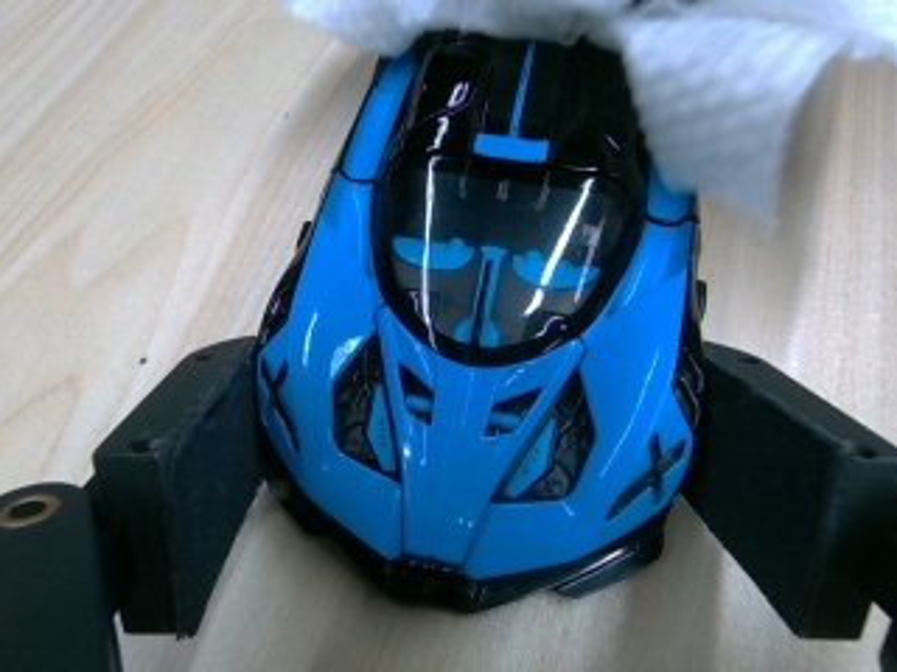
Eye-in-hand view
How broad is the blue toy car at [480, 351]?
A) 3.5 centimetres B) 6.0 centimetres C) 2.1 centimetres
B) 6.0 centimetres
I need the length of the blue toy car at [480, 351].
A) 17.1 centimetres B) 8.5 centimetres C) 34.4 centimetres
B) 8.5 centimetres
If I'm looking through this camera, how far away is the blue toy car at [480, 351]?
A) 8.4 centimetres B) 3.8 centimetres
A) 8.4 centimetres
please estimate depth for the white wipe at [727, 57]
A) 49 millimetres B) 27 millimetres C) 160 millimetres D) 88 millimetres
D) 88 millimetres
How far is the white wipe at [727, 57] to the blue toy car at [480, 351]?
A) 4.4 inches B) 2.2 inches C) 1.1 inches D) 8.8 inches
B) 2.2 inches
